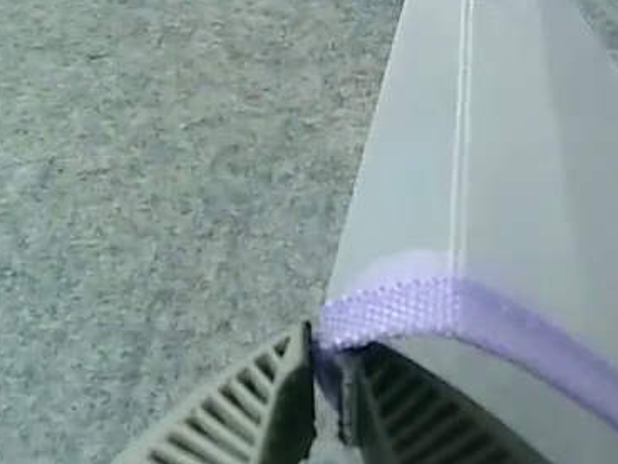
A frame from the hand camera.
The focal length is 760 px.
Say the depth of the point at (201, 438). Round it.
The distance from the camera to the point at (201, 438) is 10 centimeters.
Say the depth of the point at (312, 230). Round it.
The distance from the camera to the point at (312, 230) is 23 centimeters.
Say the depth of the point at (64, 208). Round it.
The distance from the camera to the point at (64, 208) is 23 centimeters.
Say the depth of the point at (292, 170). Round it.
The distance from the camera to the point at (292, 170) is 24 centimeters.
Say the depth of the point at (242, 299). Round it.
The distance from the camera to the point at (242, 299) is 22 centimeters.
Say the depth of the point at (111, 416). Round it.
The distance from the camera to the point at (111, 416) is 21 centimeters.
